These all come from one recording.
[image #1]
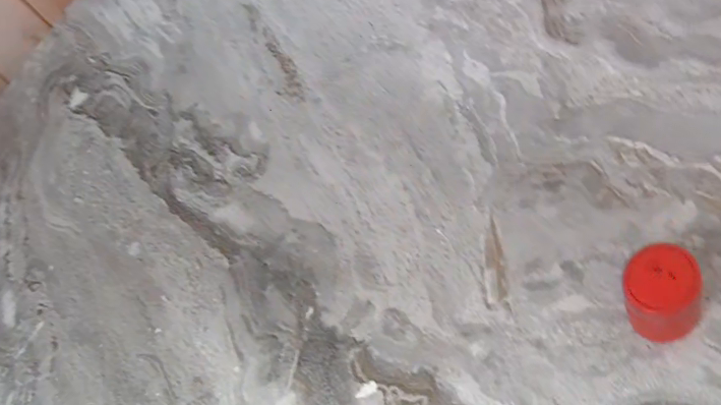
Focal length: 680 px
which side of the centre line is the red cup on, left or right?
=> Right
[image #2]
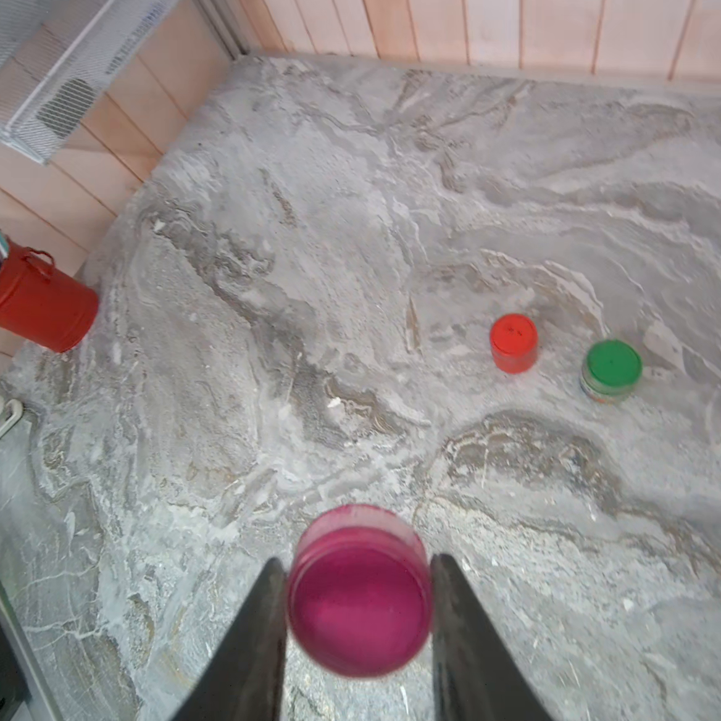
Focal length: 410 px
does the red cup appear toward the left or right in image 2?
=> Right
